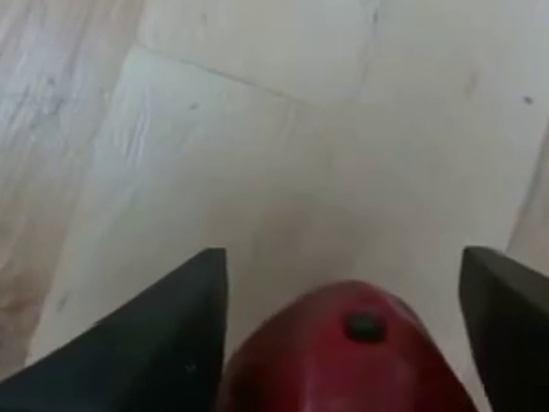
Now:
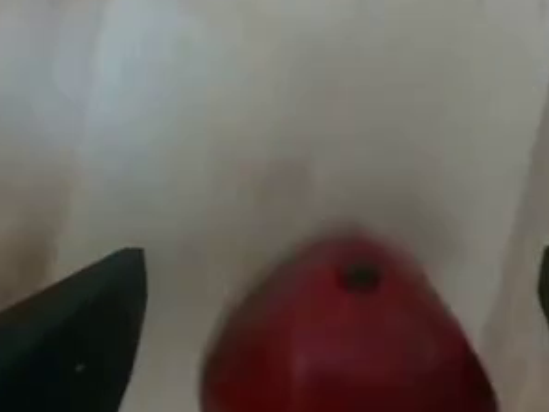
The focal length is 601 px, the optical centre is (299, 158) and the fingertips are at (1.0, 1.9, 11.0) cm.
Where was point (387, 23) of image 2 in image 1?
[386, 105]
